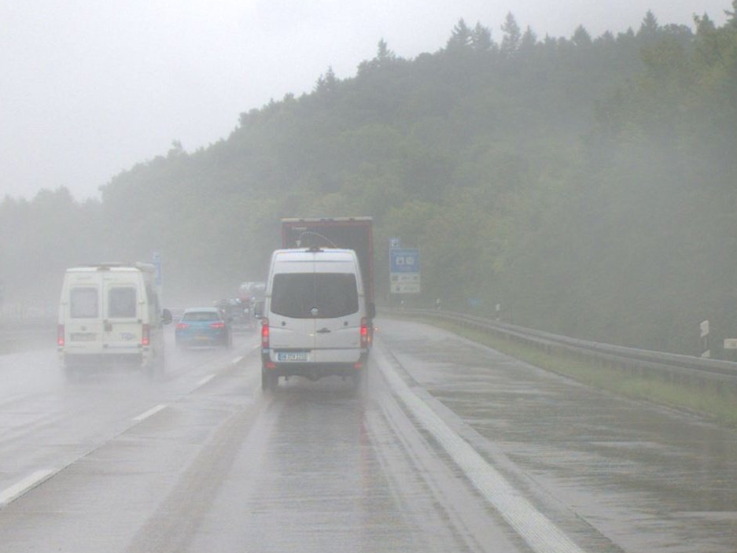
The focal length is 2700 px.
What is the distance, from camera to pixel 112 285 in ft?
182

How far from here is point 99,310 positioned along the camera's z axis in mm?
55429

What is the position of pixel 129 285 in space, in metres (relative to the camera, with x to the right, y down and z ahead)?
(-4.92, 0.17, 55.48)

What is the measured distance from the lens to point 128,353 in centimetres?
5565

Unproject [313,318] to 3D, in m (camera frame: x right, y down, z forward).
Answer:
(-0.98, 0.76, 48.14)

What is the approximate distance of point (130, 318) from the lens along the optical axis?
182 ft

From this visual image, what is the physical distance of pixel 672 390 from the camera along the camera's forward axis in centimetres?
4347

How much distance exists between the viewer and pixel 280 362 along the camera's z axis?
47960mm

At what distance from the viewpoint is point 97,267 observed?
5545 centimetres

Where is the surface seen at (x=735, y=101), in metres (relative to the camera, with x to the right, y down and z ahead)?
(8.74, -4.14, 64.40)

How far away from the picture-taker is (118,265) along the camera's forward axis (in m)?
55.5

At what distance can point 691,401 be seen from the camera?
133 feet
